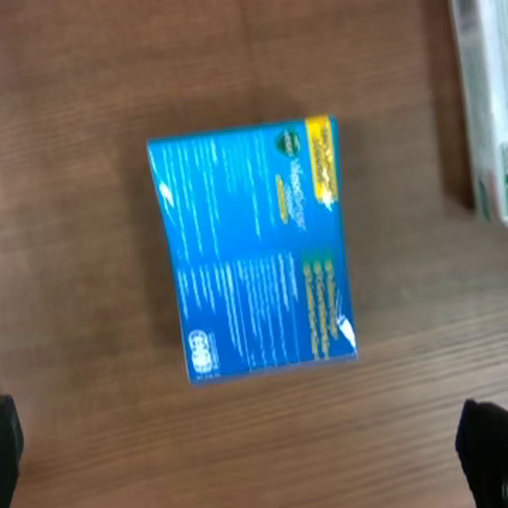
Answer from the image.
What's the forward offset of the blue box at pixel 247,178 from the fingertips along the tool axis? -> 11.8 cm.
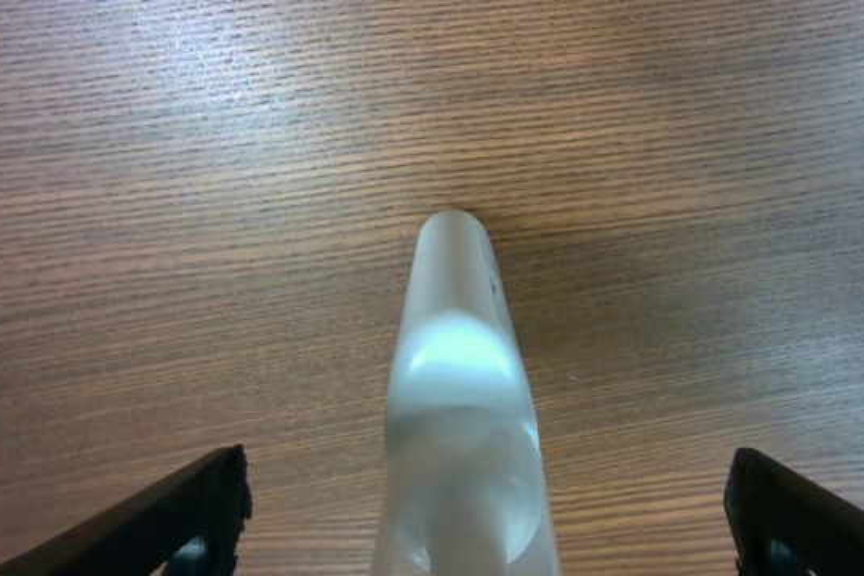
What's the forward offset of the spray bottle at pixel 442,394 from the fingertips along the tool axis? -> 0.7 cm.
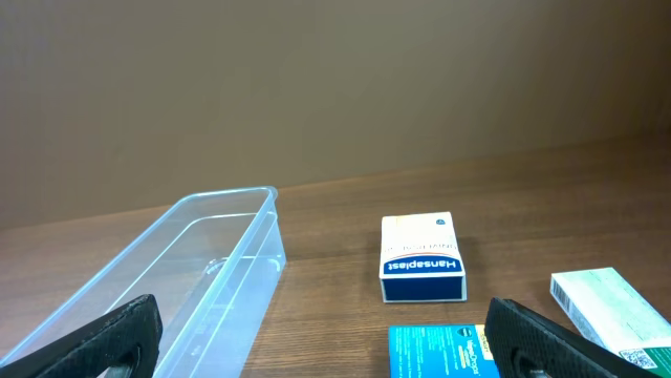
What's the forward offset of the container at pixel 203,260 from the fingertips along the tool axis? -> 29.1 cm.
